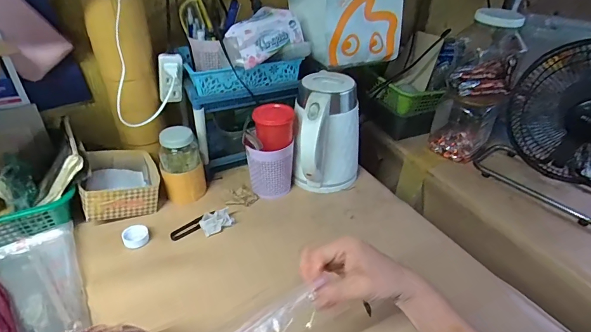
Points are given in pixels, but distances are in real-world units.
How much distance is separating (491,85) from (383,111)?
0.268 metres

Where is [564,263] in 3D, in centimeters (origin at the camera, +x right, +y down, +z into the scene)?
(47.8, 17.4, 65.8)

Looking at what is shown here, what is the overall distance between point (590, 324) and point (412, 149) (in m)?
0.488

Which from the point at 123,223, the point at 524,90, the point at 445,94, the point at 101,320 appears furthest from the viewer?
the point at 445,94

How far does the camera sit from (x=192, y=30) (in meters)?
0.735

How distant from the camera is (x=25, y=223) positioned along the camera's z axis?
0.616 m

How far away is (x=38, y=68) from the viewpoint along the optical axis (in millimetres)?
692

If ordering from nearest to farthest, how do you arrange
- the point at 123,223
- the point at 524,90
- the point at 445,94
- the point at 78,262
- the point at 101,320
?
the point at 101,320
the point at 78,262
the point at 123,223
the point at 524,90
the point at 445,94

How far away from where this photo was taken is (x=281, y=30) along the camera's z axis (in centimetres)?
72.8

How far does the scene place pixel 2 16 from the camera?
625 mm

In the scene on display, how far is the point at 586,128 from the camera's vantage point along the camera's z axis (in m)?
0.696

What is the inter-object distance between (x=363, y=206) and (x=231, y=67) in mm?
375

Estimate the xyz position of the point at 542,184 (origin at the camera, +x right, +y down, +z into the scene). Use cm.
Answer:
(57.9, 4.4, 87.0)

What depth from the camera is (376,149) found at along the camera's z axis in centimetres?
107.6

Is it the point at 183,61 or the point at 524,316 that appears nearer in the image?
the point at 524,316

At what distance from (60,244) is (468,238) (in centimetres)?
82.4

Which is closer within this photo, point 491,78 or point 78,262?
point 78,262

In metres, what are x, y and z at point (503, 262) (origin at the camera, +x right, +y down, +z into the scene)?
(0.440, 0.205, 0.786)

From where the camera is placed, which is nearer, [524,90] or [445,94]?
[524,90]

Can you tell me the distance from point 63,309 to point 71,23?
1.678 ft

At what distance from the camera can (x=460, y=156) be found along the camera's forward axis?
0.916 m

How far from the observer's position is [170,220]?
2.261 feet

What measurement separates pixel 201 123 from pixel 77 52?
274 millimetres
